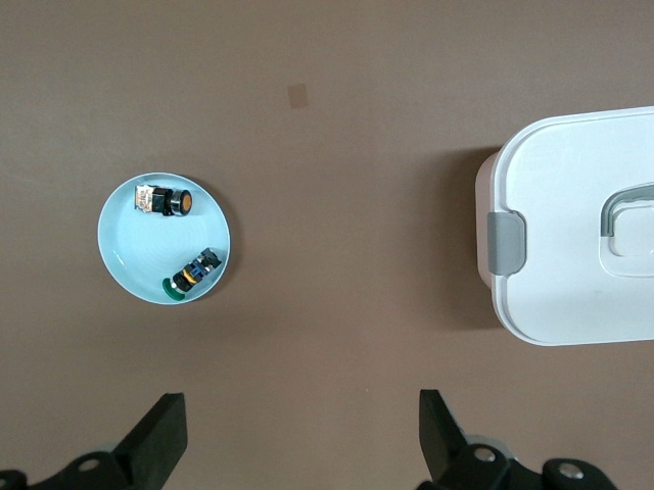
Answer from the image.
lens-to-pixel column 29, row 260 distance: 57.5 cm.
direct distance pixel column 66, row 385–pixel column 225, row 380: 24.9 cm.
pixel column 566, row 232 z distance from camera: 39.2 cm.
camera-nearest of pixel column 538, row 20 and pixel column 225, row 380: Pixel column 538, row 20.
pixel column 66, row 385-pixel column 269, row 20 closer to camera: Pixel column 269, row 20.
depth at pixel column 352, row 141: 53.3 cm.
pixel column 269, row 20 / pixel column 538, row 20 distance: 34.5 cm.
